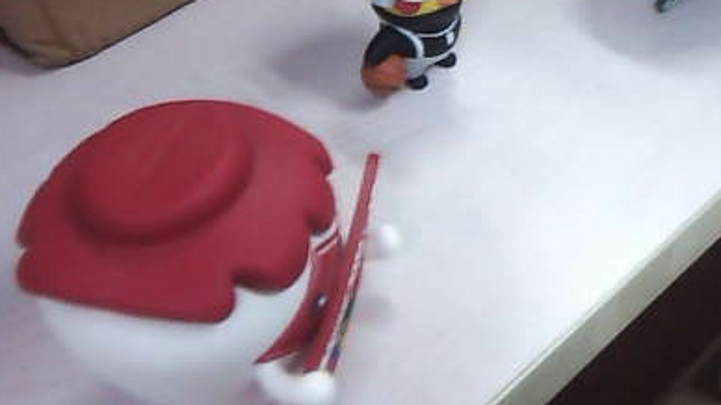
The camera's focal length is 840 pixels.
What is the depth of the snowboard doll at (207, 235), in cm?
17.7
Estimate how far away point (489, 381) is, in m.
0.21
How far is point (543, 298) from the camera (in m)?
0.23
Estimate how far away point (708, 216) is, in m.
0.25
